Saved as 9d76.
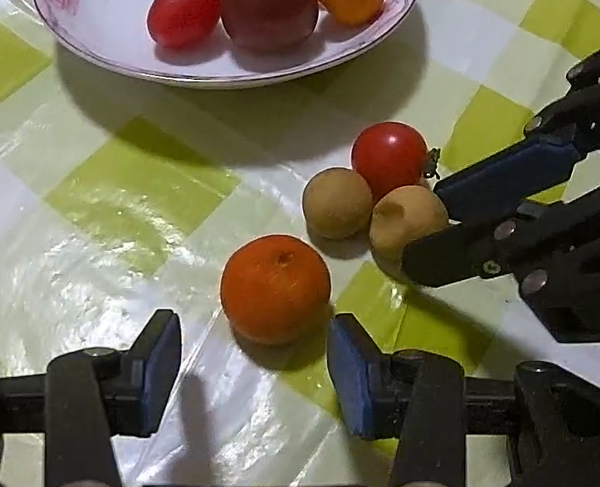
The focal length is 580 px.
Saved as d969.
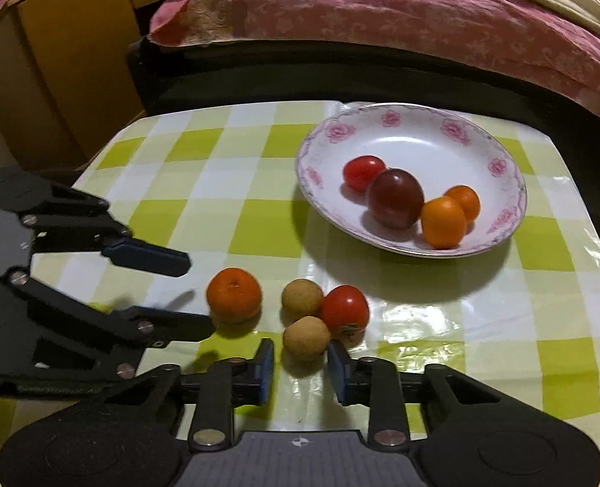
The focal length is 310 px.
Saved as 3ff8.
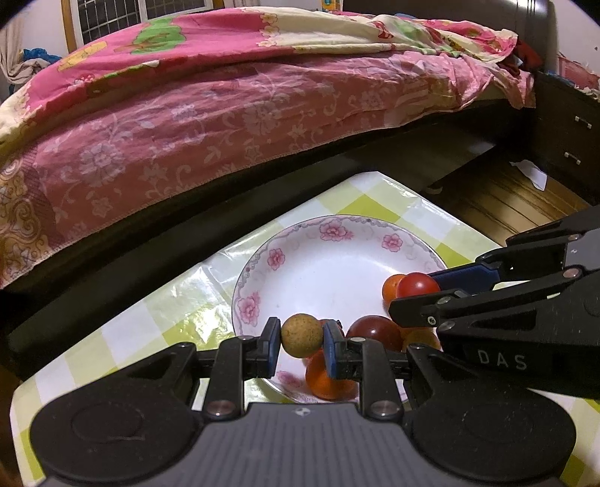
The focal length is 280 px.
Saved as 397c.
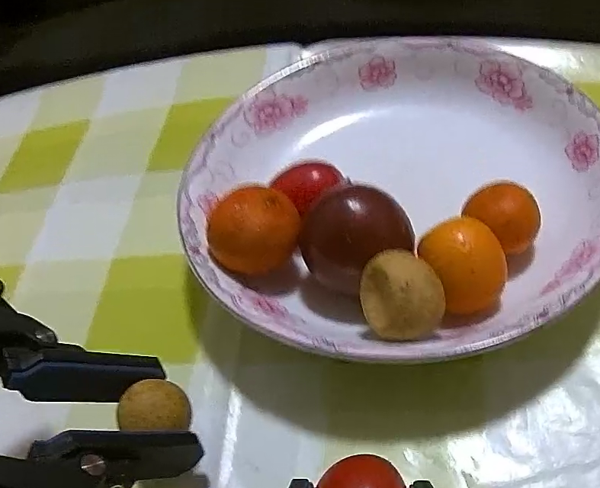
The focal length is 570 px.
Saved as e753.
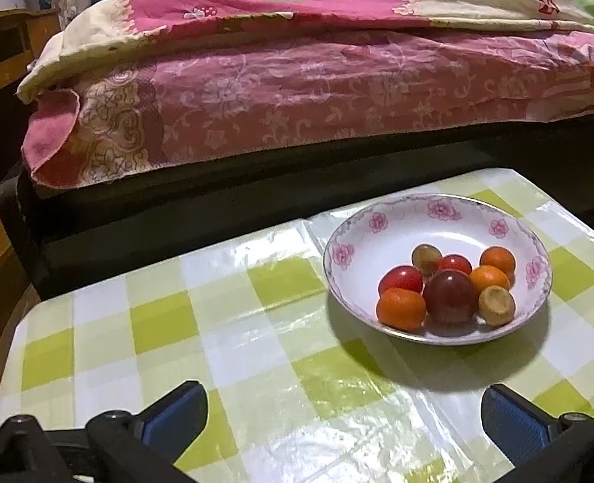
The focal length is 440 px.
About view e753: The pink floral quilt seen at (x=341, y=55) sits 414 mm from the camera.
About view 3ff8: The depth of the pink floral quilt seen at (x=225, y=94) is 232 mm.
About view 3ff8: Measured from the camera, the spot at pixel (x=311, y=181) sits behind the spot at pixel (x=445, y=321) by 220 mm.
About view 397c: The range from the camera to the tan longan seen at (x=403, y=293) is 168 mm.
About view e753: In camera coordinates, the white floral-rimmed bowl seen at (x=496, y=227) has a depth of 364 mm.
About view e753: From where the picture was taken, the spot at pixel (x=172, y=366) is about 310 mm away.
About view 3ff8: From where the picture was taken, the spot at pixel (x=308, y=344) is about 146 mm away.
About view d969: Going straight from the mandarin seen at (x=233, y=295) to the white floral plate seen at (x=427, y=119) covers 240 mm.
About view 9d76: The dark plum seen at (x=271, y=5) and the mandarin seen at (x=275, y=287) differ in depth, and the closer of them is the mandarin.
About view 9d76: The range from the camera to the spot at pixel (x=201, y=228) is 210 mm.
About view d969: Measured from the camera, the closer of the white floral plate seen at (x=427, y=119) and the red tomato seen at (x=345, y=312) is the red tomato.
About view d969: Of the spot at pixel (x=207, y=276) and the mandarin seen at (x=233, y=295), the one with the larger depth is the spot at pixel (x=207, y=276).
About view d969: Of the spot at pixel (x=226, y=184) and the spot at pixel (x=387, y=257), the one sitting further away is the spot at pixel (x=226, y=184).
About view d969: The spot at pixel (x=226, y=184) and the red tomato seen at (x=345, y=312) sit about 169 mm from each other.
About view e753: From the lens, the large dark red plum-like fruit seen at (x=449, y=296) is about 288 mm away.
